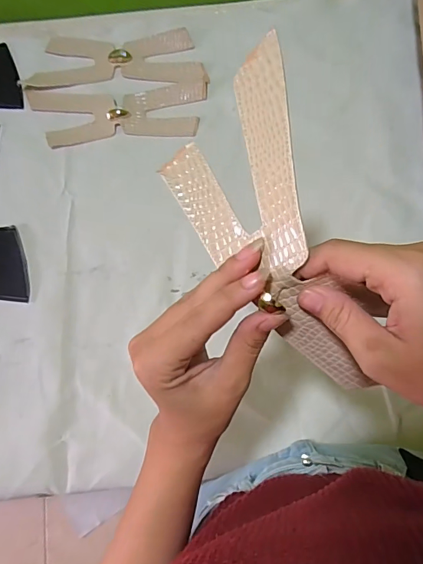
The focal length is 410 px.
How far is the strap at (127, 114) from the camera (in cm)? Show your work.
Opposite edges: (30, 108), (206, 97)
True size ≈ 23.0 cm
Size in the image = √((206 − 30)² + (108 − 97)²) = 176 px
Depth = focal length × true size / size in the image = 410 × 23.0 / 176 = 53.6 cm
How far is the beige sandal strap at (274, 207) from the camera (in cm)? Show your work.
Opposite edges: (272, 30), (372, 386)
True size ≈ 20.1 cm
Size in the image = √((372 − 272)² + (386 − 30)²) = 370 px
Depth = focal length × true size / size in the image = 410 × 20.1 / 370 = 22.3 cm
